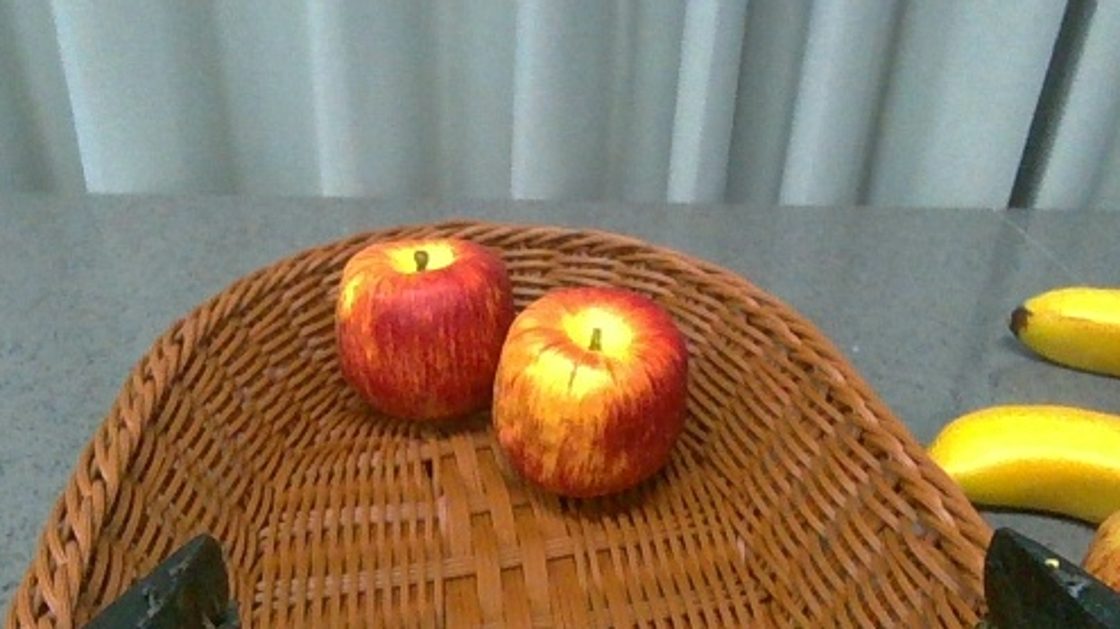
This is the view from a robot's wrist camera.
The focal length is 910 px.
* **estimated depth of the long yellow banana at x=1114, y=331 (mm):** 418
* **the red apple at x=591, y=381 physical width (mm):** 64
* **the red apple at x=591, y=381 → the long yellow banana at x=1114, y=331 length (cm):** 28.8
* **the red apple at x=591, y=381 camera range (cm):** 28.7
